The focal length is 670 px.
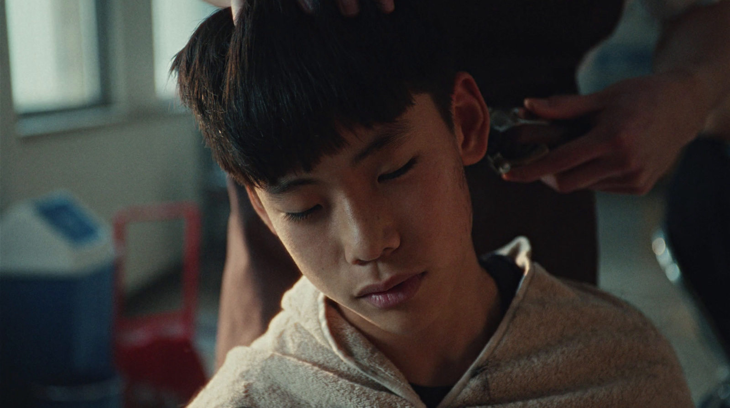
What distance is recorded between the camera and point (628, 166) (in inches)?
42.7

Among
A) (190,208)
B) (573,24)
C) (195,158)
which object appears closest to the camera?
(573,24)

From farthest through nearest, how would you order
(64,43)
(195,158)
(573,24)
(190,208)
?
(195,158) > (64,43) > (190,208) > (573,24)

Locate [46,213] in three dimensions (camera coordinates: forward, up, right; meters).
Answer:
(2.57, -0.03, -1.21)

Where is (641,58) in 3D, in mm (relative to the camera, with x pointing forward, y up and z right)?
(6258, 1350, 2562)

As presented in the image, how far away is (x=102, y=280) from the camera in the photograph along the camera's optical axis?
260cm

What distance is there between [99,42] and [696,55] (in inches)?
143

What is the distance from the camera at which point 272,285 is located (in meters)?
1.24

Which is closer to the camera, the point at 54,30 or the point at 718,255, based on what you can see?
the point at 718,255

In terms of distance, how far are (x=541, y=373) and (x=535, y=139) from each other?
35 centimetres

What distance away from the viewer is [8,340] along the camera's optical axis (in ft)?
8.30

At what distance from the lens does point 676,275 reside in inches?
81.4

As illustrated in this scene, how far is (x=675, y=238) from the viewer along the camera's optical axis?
6.75 ft

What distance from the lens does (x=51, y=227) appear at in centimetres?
250

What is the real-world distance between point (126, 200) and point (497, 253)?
10.9ft

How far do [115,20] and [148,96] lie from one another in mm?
528

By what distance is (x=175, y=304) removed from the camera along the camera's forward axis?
4.03 m

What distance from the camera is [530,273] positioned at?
110 cm

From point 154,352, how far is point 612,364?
2.13 m

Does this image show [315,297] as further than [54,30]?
No

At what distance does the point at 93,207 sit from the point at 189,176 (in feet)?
4.03

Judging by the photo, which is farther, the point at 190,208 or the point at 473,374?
the point at 190,208

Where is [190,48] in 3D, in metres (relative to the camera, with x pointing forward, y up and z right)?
(0.91, 0.21, -0.23)
